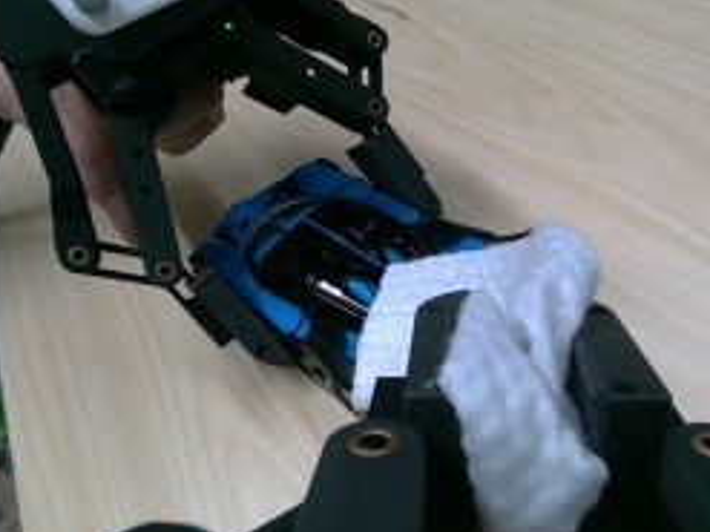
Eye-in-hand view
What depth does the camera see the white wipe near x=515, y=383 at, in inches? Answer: I'd estimate 3.0in.
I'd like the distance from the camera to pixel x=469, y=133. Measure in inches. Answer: 10.9in from the camera.
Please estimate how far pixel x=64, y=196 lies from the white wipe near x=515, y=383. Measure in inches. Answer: Best guess: 5.9in.
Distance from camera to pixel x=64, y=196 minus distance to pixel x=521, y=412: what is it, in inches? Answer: 4.4in.
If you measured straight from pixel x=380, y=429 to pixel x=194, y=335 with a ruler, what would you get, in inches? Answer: They're about 7.2in apart.
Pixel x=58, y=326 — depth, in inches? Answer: Roughly 10.9in from the viewpoint.
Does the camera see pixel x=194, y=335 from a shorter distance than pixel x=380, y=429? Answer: no
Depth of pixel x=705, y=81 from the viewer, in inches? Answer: 9.7in.
